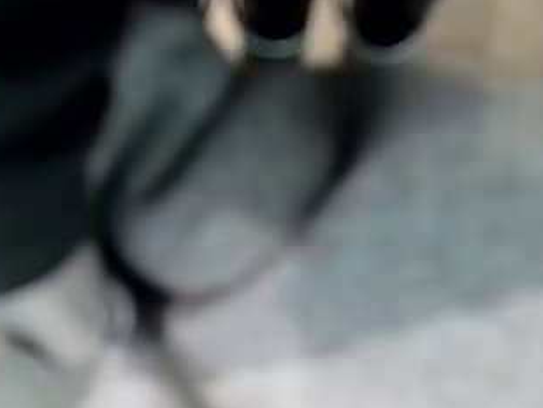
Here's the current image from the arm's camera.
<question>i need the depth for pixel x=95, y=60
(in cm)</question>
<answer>about 6.9 centimetres</answer>
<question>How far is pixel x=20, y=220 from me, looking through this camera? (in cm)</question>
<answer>about 7.5 centimetres</answer>
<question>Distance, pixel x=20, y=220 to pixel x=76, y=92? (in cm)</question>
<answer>about 2.0 centimetres</answer>
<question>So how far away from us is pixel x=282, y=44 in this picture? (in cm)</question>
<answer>about 10.4 centimetres</answer>
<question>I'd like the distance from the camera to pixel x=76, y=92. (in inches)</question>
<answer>about 2.7 inches</answer>
